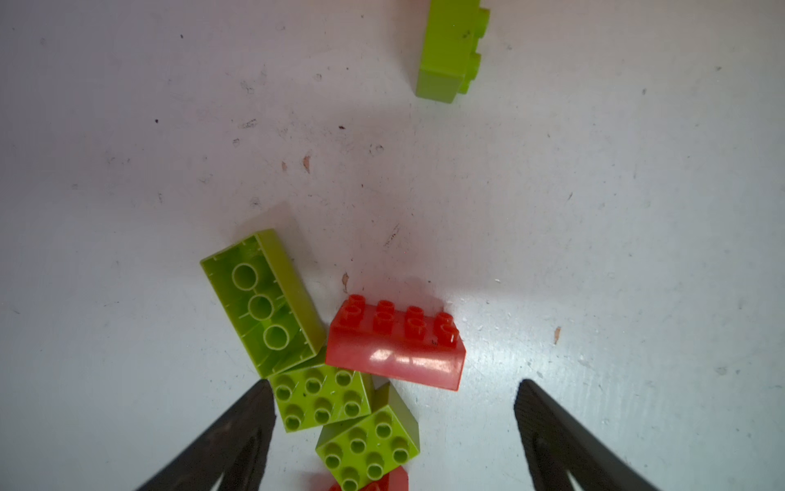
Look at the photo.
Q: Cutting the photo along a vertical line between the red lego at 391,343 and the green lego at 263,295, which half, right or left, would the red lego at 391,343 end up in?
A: Right
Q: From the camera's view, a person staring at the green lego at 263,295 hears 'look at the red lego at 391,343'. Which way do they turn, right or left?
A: Right
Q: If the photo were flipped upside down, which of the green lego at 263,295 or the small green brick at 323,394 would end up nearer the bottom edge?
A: The green lego
